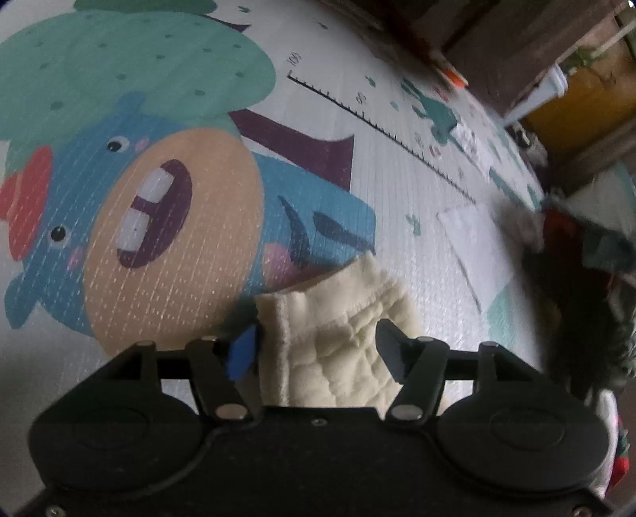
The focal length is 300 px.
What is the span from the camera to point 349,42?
42.9 cm

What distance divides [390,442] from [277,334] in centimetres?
8.8

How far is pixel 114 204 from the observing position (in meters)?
0.145

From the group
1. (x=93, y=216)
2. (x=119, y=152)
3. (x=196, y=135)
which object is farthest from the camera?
(x=196, y=135)

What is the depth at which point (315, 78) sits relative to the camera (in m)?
0.310

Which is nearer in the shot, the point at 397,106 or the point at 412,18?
the point at 397,106

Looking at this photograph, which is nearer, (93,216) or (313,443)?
(313,443)

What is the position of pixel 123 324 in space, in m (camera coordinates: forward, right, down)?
(0.127, -0.102, 0.034)

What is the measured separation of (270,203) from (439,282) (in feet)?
0.591

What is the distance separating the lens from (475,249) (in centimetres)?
34.9

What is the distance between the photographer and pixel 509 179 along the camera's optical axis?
2.074 ft

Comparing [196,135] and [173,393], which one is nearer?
[173,393]

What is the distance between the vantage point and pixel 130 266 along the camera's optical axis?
0.140 metres

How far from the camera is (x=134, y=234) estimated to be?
0.147m

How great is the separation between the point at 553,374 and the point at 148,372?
58.8cm

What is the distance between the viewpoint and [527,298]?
412 millimetres

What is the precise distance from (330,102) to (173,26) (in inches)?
8.26

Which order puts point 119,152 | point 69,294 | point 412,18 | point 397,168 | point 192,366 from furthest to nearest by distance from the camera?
point 412,18, point 397,168, point 119,152, point 69,294, point 192,366

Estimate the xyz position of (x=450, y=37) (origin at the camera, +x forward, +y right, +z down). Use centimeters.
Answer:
(52.7, 31.7, -54.2)

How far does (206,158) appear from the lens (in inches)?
7.54

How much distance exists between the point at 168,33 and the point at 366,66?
315 millimetres

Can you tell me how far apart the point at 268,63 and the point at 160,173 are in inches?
7.82

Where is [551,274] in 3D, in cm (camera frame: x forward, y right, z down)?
(41.5, 41.1, 2.8)
